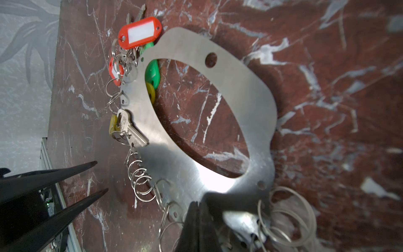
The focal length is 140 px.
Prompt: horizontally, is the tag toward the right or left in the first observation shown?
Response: Left

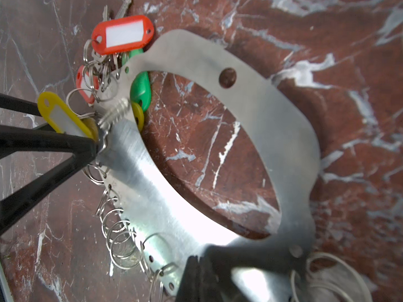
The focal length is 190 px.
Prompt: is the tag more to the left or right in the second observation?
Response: Left

